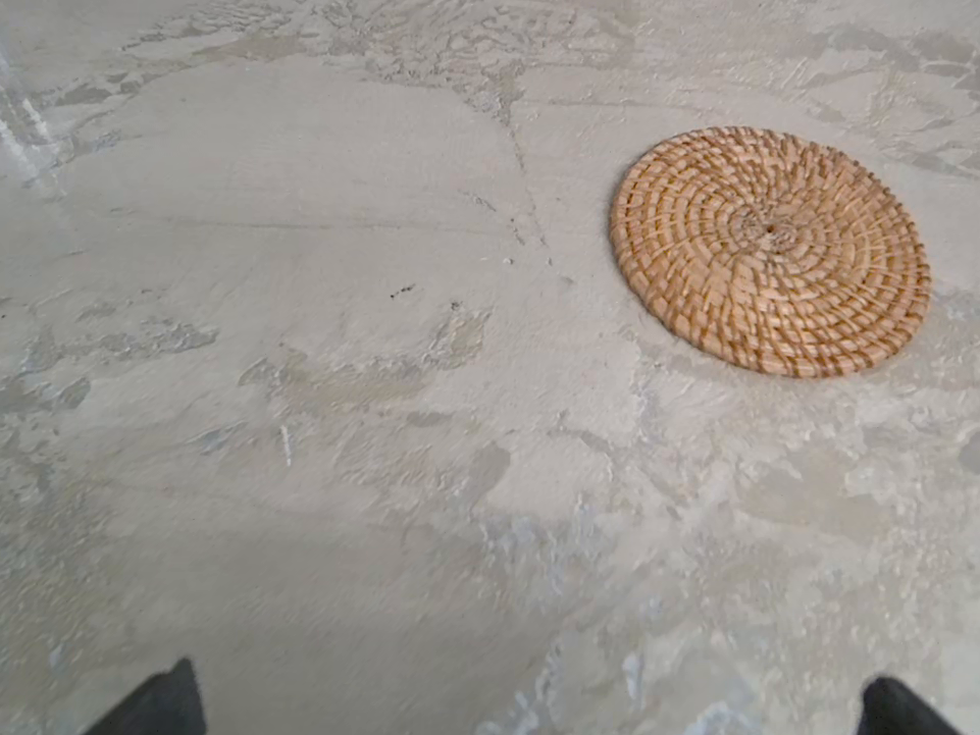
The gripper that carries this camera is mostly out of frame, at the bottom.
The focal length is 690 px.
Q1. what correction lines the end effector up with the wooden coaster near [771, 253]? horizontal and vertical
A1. Slide 8.1 cm to the right and 0.4 cm up.

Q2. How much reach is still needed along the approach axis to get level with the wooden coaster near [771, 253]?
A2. It's 15.5 cm.

